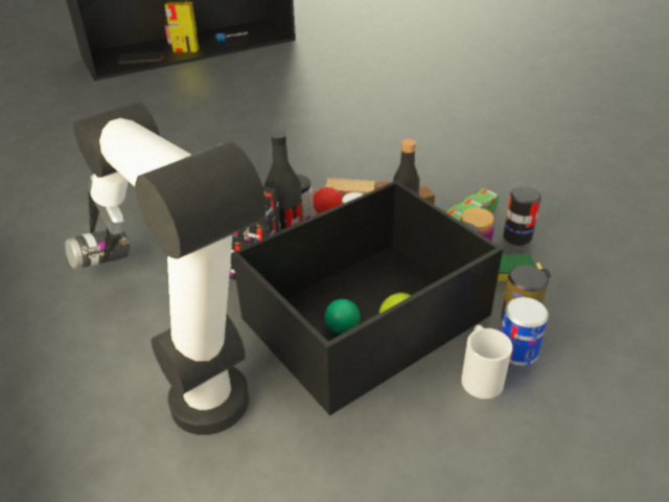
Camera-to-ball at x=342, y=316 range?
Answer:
About 119.4 cm
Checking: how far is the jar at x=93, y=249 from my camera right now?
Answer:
About 129.7 cm
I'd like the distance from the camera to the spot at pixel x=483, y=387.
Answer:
About 109.5 cm
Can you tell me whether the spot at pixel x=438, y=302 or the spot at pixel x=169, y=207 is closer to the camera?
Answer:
The spot at pixel x=169, y=207
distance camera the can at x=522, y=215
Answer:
About 139.1 cm
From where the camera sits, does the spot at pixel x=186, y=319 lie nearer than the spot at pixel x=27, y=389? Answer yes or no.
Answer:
Yes
